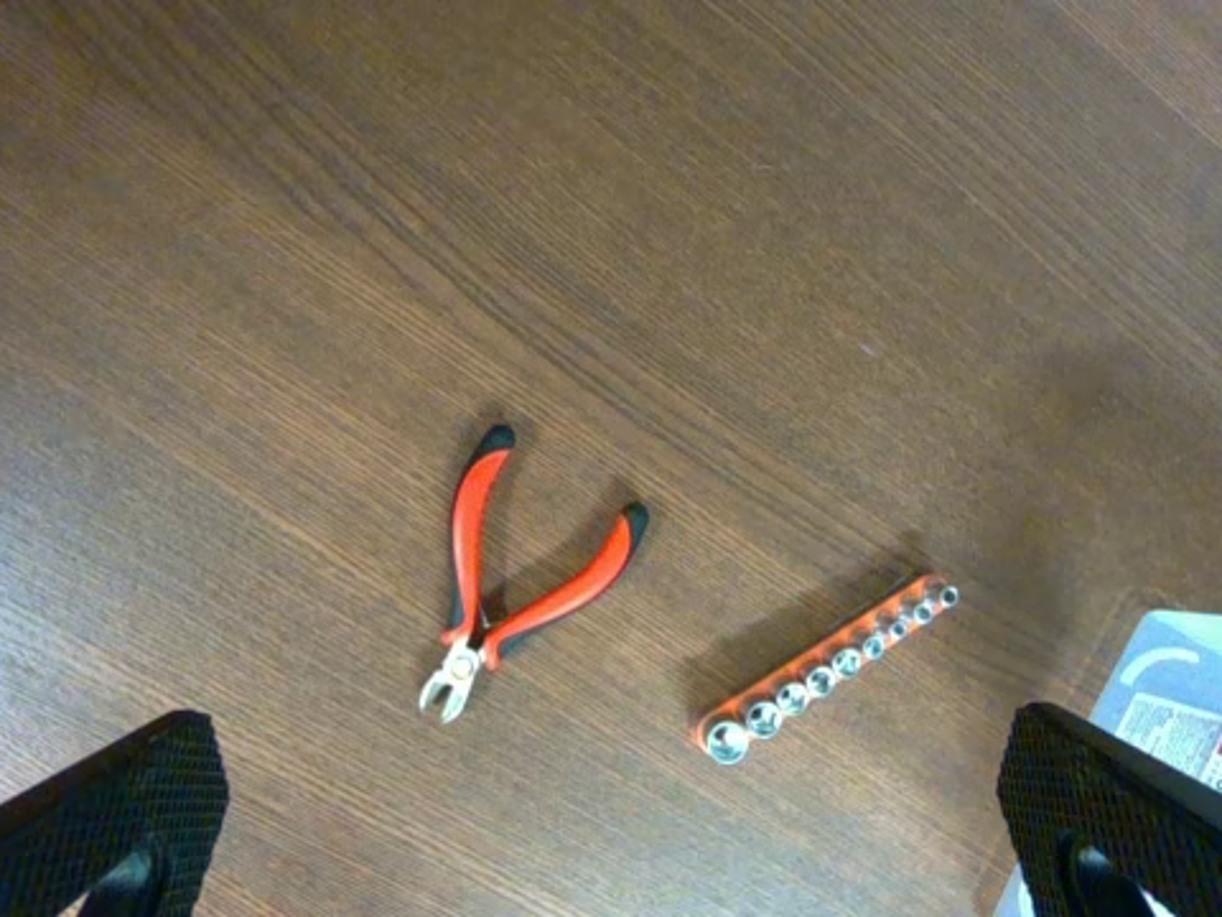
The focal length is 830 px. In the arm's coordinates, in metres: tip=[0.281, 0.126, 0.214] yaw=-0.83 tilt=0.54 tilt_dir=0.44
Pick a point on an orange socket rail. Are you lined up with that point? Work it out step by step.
Orange socket rail: pixel (744, 722)
Where the gripper would land: (513, 580)
Offset right in the picture ≈ 0.090 m
Offset up in the picture ≈ -0.055 m
Picture right, in the arm's axes = (cos(yaw), sin(yaw)) = (cos(-0.83), sin(-0.83)) = (0.675, -0.738)
Picture up, in the arm's axes = (-sin(yaw), cos(yaw)) = (0.738, 0.675)
Move = offset right × picture right + offset up × picture up = 0.090 × (0.675, -0.738) + (-0.055) × (0.738, 0.675) = (0.020, -0.104) m
New position = tip + move = (0.281, 0.126) + (0.020, -0.104) = (0.301, 0.022) m
Length of the move = √(0.020² + (-0.104)²) = 0.106 m
Lined up (within 0.02 m)? 0.106 ≥ 0.02, so no
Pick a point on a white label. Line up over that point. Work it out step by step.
White label: pixel (1207, 742)
Where the gripper would land: (513, 580)
Offset right in the picture ≈ 0.247 m
Offset up in the picture ≈ -0.055 m
Picture right, in the arm's axes = (cos(yaw), sin(yaw)) = (cos(-0.83), sin(-0.83)) = (0.675, -0.738)
Picture up, in the arm's axes = (-sin(yaw), cos(yaw)) = (0.738, 0.675)
Move = offset right × picture right + offset up × picture up = 0.247 × (0.675, -0.738) + (-0.055) × (0.738, 0.675) = (0.126, -0.219) m
New position = tip + move = (0.281, 0.126) + (0.126, -0.219) = (0.407, -0.093) m
Length of the move = √(0.126² + (-0.219)²) = 0.253 m
Lined up to begin with (within 0.02 m)? 0.253 ≥ 0.02, so no
